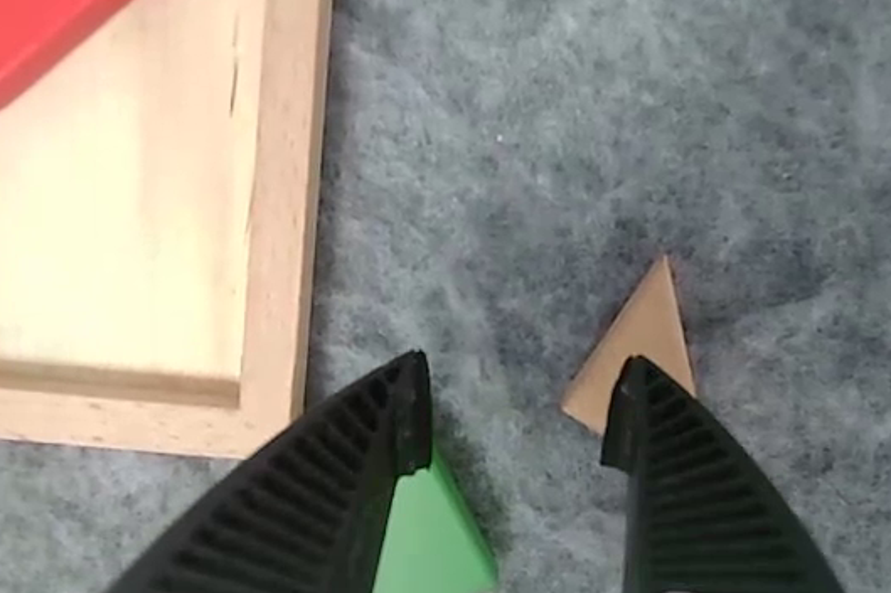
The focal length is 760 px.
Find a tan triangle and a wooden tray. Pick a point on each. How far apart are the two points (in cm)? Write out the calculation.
Tan triangle: pixel (647, 329), depth ≈ 13.9 cm
Wooden tray: pixel (108, 211), depth ≈ 14.2 cm
Gap across the image ≈ 10.2 cm
Depth gap = 14.2 - 13.9 = 0.3 cm
Total distance = sqrt(gap across the image^2 + depth gap^2) = sqrt(10.2^2 + 0.3^2) = 10.2 cm
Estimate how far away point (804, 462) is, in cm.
15.0
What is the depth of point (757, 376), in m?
0.15
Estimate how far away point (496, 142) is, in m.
0.14
